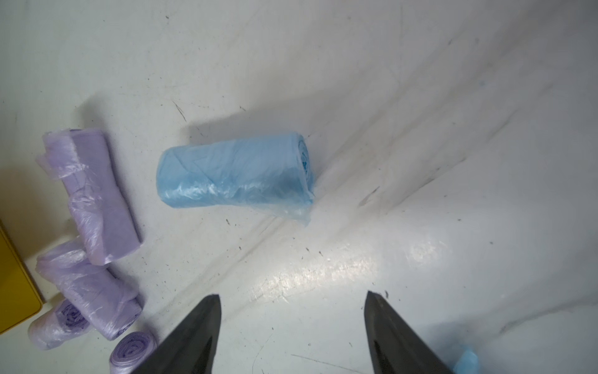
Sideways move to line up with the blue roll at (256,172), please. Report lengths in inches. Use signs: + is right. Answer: -0.8
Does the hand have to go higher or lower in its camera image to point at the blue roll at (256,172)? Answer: up
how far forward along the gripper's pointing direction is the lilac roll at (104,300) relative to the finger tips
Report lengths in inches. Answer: 2.5
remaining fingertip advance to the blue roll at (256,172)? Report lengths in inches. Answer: 1.6
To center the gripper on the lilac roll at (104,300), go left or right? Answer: left
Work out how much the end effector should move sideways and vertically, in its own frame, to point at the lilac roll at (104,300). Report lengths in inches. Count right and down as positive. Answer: [-6.8, 3.3]
